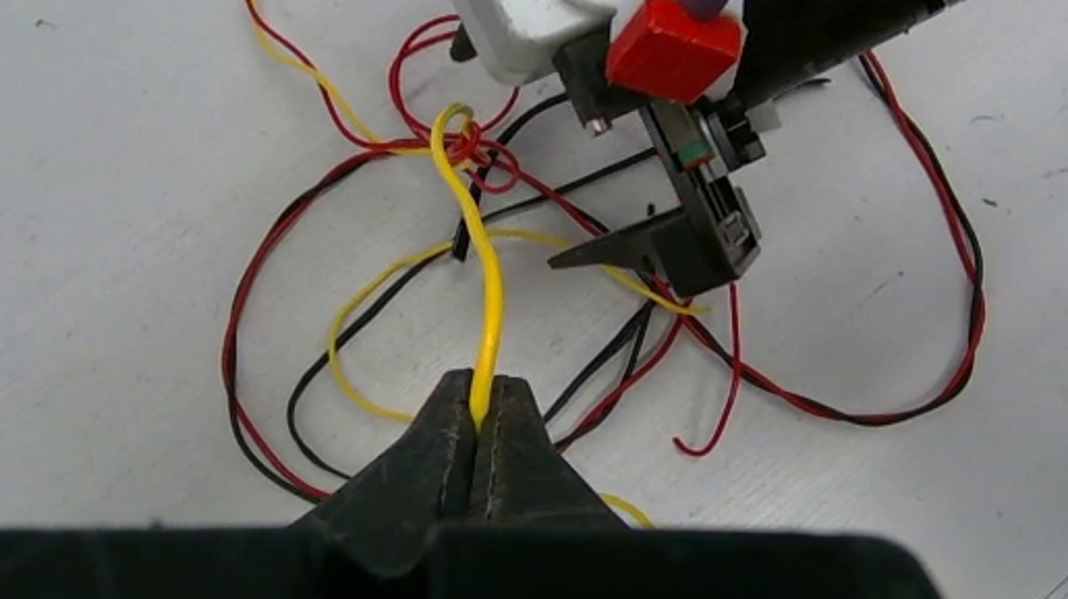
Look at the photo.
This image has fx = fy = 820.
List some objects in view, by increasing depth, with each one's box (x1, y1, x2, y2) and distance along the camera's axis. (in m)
1. black wire: [693, 58, 985, 429]; 0.384 m
2. black wire: [543, 301, 655, 425]; 0.392 m
3. red wire: [222, 151, 388, 500]; 0.398 m

